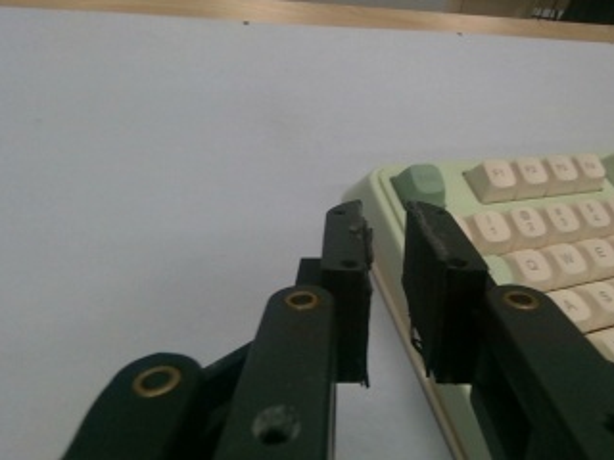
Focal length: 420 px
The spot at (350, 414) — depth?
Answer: 142 mm
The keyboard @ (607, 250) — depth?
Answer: 165 mm
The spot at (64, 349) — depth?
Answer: 146 mm
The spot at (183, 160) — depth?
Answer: 217 mm
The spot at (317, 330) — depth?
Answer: 66 mm
